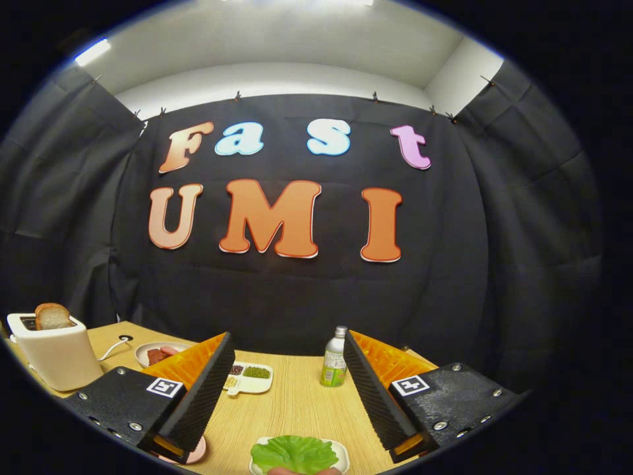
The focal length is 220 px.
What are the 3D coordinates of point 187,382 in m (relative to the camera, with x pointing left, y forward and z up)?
(0.056, 0.062, -0.076)

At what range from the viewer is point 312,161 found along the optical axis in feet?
2.790

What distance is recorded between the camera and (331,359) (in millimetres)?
406

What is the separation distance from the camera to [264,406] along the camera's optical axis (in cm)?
29.5

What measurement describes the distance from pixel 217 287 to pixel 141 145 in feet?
3.742

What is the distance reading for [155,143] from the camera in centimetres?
89.7

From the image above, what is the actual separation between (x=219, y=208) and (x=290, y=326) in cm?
61.1

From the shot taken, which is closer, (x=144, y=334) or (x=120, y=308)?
(x=144, y=334)

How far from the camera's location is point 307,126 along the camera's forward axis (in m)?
0.888

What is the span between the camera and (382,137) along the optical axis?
87.5cm

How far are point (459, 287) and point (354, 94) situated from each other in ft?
4.182

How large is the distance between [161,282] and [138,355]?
502mm

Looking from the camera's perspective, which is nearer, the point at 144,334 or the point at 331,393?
the point at 331,393

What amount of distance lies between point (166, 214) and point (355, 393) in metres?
1.063

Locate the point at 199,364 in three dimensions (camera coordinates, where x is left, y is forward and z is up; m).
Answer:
(0.059, 0.082, -0.077)

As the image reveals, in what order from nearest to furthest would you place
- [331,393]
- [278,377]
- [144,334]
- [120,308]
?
1. [331,393]
2. [278,377]
3. [144,334]
4. [120,308]

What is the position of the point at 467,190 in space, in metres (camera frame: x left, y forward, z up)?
(-0.717, 0.816, 0.258)

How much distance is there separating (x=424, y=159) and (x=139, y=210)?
56.43 inches

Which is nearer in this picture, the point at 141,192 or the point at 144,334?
the point at 144,334

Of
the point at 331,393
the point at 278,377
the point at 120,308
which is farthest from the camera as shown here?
the point at 120,308

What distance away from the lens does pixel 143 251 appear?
0.802 m

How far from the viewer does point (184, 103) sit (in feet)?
3.302

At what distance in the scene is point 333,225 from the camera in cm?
80.3
